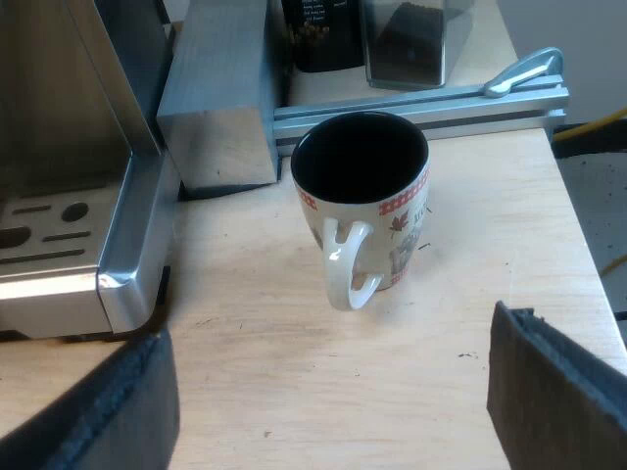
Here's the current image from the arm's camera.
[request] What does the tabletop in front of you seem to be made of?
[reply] The tabletop seems to be made of light-coloured wood.
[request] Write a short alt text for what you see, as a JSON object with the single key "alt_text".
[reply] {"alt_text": "A patterned mug on a work surface beside a metal appliance, with two dark gripper fingers in the foreground."}
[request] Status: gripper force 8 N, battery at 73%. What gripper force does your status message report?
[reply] The status message reports a gripper force of 8 N.
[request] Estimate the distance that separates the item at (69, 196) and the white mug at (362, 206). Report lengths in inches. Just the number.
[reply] 9.3
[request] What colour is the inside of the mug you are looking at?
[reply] The inside of the mug is black.
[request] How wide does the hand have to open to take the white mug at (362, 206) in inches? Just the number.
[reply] 3.0
